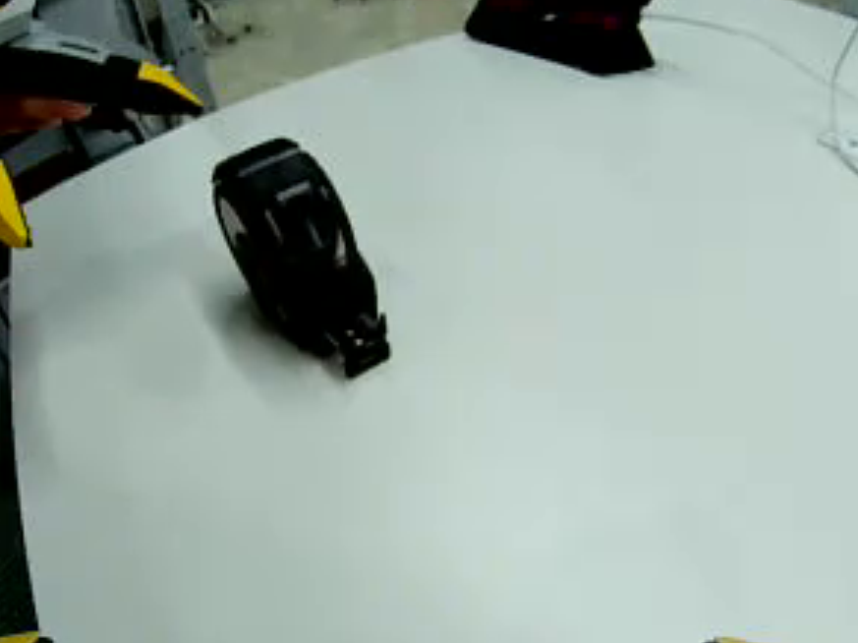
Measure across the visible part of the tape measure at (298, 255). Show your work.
Physical span ≈ 11.1 cm
Edges: (253, 149), (350, 377)
Span in pixels = √((350 − 253)² + (377 − 149)²) = 248 px
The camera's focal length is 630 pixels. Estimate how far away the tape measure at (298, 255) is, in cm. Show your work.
Depth = focal length × physical span / span in pixels = 630 × 11.1 / 248 = 28.2 cm
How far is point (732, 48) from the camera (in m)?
0.508
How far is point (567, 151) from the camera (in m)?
0.385
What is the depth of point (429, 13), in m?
3.232
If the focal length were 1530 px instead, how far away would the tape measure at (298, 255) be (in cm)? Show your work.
Depth = focal length × physical span / span in pixels = 1530 × 11.1 / 248 = 68.5 cm
